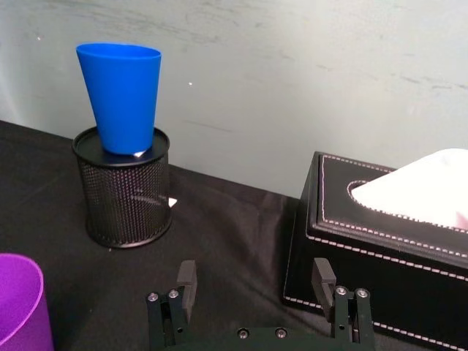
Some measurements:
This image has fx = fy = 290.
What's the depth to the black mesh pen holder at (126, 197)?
~25.0 cm
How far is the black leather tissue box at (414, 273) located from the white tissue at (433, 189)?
~6.8 cm
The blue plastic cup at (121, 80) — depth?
~20.9 cm
